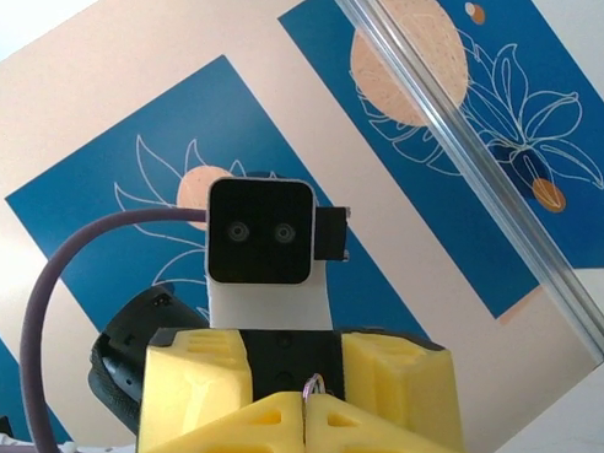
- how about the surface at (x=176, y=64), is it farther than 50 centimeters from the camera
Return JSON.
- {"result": true}
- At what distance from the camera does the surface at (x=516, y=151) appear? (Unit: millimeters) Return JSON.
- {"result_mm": 720}
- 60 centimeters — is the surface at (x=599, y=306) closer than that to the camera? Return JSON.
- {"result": false}
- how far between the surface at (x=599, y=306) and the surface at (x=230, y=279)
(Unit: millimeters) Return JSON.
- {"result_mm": 781}
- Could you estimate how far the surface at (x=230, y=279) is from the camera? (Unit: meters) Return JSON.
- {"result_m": 0.186}
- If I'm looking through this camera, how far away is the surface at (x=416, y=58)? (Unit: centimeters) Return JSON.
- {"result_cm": 79.6}
